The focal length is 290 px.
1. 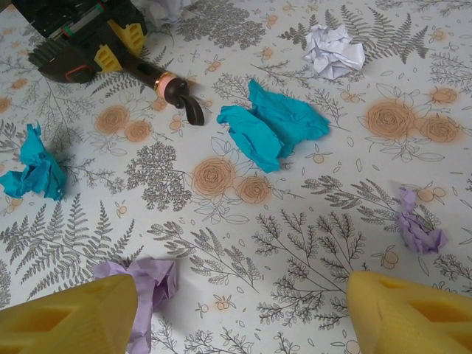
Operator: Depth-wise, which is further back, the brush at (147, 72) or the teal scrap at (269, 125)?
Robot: The brush
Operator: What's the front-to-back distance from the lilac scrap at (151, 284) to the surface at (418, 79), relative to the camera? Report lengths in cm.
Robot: About 6.6 cm
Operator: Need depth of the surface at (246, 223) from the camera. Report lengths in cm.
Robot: About 24.6 cm
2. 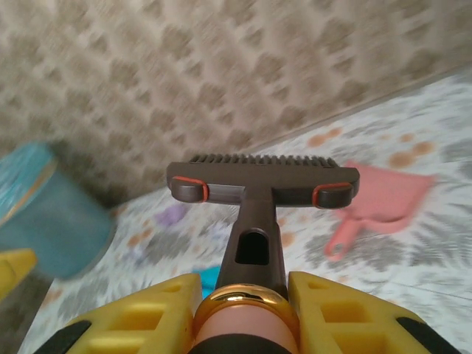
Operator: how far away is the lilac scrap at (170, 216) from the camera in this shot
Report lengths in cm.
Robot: About 70.4 cm
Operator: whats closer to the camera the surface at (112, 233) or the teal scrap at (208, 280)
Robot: The teal scrap at (208, 280)
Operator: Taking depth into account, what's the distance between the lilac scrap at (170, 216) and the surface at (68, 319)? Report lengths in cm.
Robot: About 31.9 cm
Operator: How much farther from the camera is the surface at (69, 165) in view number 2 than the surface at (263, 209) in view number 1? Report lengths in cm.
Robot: 56.6 cm
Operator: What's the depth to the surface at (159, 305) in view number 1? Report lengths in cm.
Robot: About 22.7 cm
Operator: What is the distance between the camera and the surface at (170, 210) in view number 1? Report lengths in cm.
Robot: About 26.3 cm
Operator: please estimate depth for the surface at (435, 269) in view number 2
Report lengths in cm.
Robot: About 36.4 cm
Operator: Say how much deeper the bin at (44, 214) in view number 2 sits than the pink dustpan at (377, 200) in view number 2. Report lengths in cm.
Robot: About 15.2 cm
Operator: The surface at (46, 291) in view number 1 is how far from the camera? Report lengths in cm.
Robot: About 25.0 cm
